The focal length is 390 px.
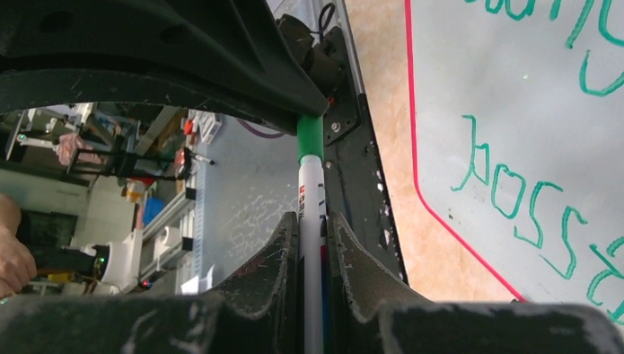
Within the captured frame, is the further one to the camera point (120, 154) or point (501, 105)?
point (120, 154)

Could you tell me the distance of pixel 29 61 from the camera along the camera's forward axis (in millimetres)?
99

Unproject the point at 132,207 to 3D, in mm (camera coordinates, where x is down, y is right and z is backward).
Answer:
(336, -1959, -4319)

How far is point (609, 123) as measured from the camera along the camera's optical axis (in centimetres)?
16.5

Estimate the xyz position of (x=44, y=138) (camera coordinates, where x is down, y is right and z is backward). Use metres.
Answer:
(-0.308, -2.143, -3.164)

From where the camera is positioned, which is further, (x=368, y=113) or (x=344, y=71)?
(x=344, y=71)

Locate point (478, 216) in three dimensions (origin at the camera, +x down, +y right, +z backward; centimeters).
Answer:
(3.0, 12.8, -29.2)

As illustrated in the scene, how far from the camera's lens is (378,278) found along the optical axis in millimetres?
82

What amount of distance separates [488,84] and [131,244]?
1.02 meters

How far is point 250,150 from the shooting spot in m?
0.74

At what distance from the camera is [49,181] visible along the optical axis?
15.801ft

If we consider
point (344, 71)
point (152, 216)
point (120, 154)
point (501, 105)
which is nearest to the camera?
point (501, 105)

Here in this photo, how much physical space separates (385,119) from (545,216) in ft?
0.93

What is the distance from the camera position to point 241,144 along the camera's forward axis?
784 millimetres

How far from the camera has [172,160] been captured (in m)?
3.77

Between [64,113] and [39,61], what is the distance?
358.6cm

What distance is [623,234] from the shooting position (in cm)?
18.1

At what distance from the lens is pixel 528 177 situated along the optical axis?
226 mm

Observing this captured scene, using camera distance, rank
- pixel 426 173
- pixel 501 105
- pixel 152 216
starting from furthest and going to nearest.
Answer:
1. pixel 152 216
2. pixel 426 173
3. pixel 501 105

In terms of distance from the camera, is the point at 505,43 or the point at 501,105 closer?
the point at 505,43

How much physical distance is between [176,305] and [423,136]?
30.8cm

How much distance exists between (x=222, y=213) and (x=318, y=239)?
677 millimetres

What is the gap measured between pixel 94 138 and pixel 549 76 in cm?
351.7
